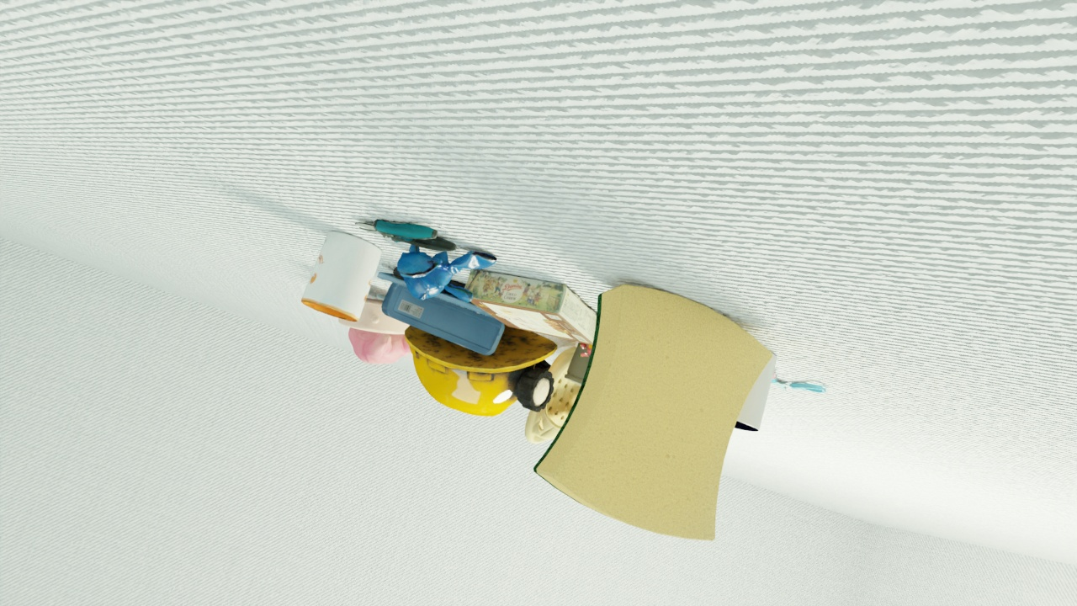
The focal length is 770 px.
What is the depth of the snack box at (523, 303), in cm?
104.2
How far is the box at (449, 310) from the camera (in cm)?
115.8
